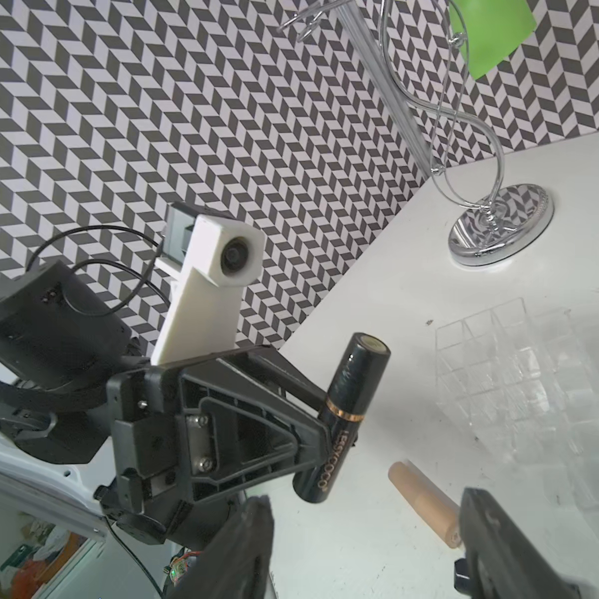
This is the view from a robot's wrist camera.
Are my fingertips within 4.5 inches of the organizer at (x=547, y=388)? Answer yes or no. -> No.
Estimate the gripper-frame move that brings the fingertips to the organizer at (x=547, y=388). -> 6.6 inches right / 3.7 inches down / 6.8 inches forward.
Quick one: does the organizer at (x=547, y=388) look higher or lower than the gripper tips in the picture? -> Higher.
